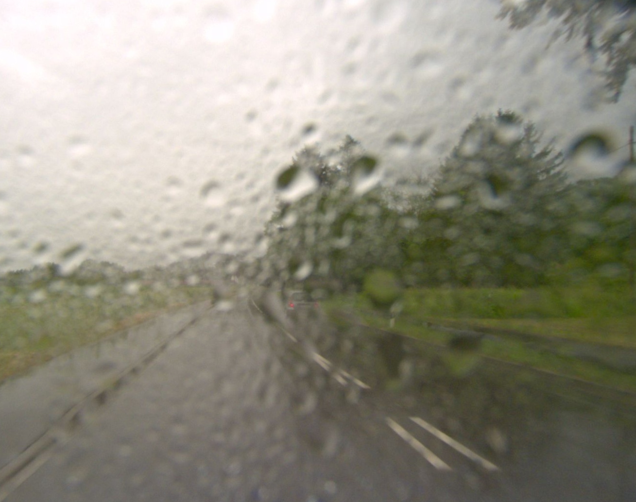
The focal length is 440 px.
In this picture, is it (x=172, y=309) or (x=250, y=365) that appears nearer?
(x=250, y=365)

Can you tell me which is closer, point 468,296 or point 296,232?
point 468,296

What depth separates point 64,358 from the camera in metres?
8.87

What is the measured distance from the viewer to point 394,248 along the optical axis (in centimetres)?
4942

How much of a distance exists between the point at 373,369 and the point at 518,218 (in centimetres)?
4898

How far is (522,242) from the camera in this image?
5204cm

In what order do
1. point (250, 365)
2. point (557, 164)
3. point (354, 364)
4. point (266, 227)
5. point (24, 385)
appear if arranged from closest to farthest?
1. point (24, 385)
2. point (250, 365)
3. point (354, 364)
4. point (266, 227)
5. point (557, 164)

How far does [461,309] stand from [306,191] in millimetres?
37977

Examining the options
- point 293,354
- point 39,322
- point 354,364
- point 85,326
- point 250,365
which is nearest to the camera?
point 250,365

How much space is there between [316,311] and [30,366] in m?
15.1

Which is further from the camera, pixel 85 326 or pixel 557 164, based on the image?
pixel 557 164

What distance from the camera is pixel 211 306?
33859 millimetres

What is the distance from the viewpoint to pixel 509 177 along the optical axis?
5436 centimetres

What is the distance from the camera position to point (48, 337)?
33.6 ft

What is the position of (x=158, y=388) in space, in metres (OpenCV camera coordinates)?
(-2.75, 2.34, 7.00)

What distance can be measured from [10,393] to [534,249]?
54.4 meters

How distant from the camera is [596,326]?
21.1 metres

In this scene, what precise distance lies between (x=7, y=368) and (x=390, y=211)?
4529 centimetres

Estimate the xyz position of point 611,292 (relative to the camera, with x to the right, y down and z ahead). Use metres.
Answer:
(16.28, 2.62, 29.29)

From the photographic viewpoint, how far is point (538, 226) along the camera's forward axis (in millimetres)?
52611

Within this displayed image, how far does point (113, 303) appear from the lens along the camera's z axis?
17519mm

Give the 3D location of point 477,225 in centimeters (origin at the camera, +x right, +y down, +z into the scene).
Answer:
(1689, -258, 5453)

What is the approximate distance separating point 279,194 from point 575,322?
46453 mm
